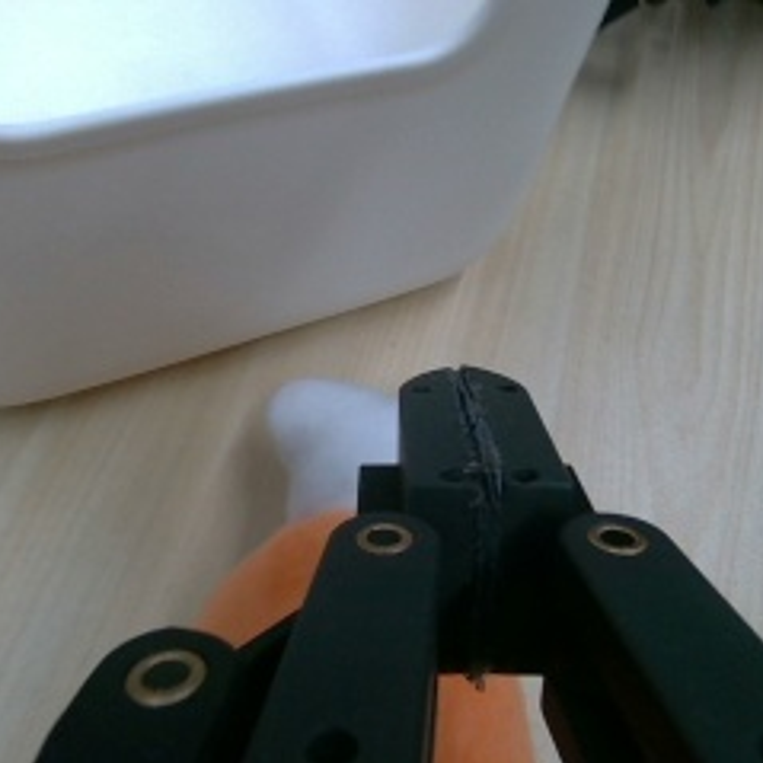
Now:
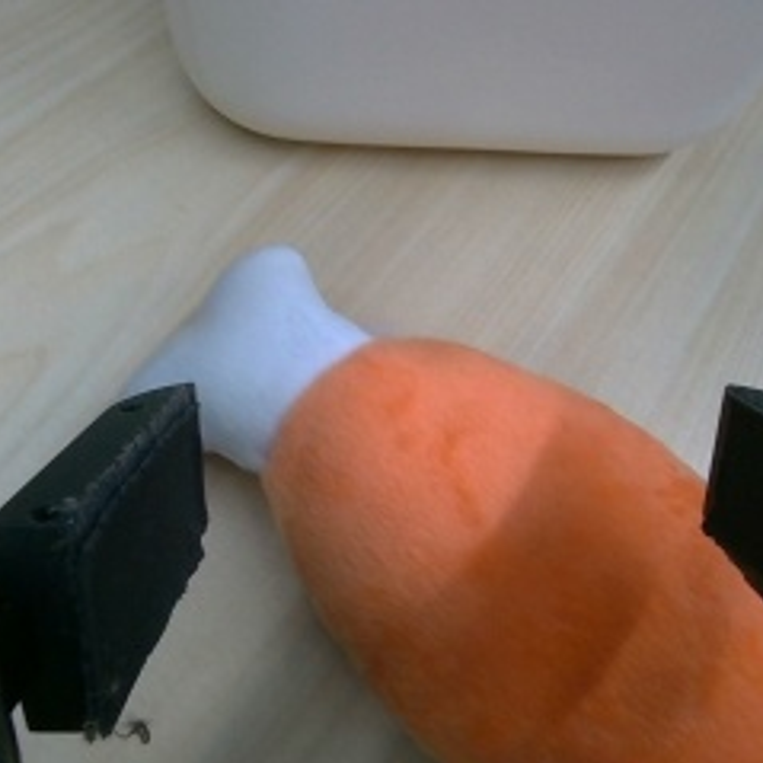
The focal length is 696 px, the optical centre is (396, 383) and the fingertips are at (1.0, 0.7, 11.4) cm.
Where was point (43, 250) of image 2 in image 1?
out of view
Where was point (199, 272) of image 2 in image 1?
out of view
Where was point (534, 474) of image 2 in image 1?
out of view
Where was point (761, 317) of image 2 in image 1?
[607, 418]
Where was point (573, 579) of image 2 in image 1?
out of view
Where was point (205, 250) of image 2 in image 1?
out of view
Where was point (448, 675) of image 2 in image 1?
out of view
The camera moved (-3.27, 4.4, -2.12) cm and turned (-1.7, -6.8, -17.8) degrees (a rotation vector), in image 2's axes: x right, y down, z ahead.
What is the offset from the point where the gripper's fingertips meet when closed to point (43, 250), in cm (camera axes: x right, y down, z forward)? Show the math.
In image 1: out of view, so can't triangulate
Depth by eye: about 17.7 cm
Right of the camera = (x - centre x) * depth / focal length = (43 - 396) * 17.7 / 696 = -9.0 cm
Down from the camera = (y - centre y) * depth / focal length = (250 - 383) * 17.7 / 696 = -3.4 cm
From the fingertips = (right, down, depth) - fingertips = (-9.0, -3.4, 17.7) - (1.0, 0.7, 11.4) = (-10.0, -4.1, 6.3) cm
Would closing now pinch that exact spot? no
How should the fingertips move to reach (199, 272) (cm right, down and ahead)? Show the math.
In image 1: out of view, so can't triangulate
Depth by eye: about 18.1 cm
Right of the camera = (x - centre x) * depth / focal length = (199 - 396) * 18.1 / 696 = -5.1 cm
Down from the camera = (y - centre y) * depth / focal length = (272 - 383) * 18.1 / 696 = -2.9 cm
From the fingertips = (right, down, depth) - fingertips = (-5.1, -2.9, 18.1) - (1.0, 0.7, 11.4) = (-6.1, -3.6, 6.7) cm
Would closing now pinch that exact spot? no
